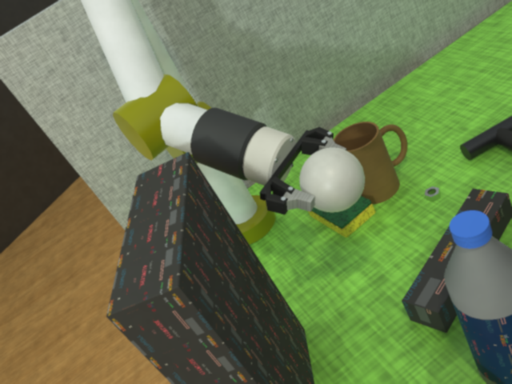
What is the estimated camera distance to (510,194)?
69.5 centimetres

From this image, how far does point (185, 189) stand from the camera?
0.47 meters

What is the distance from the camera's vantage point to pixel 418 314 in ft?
1.95

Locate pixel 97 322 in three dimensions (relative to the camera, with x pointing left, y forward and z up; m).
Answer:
(0.740, 2.457, -0.610)

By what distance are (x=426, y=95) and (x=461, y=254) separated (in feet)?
1.94

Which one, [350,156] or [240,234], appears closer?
[350,156]

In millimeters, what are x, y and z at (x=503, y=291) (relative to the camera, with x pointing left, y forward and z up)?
(-199, 425, -80)

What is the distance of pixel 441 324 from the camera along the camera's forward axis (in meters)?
0.58

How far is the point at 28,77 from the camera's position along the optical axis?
2.596 feet

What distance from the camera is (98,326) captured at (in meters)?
2.44

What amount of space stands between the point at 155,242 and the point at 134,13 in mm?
325

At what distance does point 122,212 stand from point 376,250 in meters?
0.46

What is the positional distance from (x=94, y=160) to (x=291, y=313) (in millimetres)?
438

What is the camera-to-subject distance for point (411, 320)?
2.021 feet

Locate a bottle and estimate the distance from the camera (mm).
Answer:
(482, 294), 429 mm

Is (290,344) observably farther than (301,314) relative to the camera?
No

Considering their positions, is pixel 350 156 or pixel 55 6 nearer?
pixel 350 156

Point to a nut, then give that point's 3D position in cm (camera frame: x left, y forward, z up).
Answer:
[430,195], at (-24.7, 74.5, -0.5)

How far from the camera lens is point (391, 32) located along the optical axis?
1021 mm
